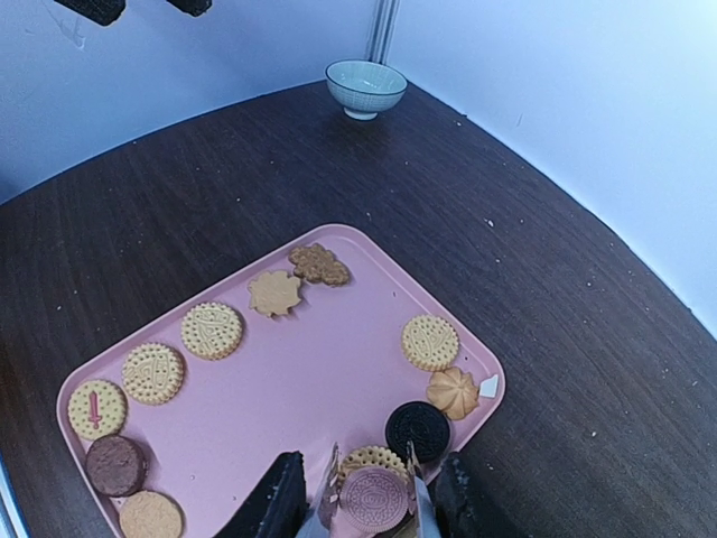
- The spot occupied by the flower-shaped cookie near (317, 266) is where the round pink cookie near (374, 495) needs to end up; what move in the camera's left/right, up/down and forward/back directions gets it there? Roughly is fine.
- 5 cm left; 15 cm up; 11 cm forward.
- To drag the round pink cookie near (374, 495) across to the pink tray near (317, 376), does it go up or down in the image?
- Up.
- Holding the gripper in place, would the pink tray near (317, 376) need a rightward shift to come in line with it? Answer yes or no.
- Yes.
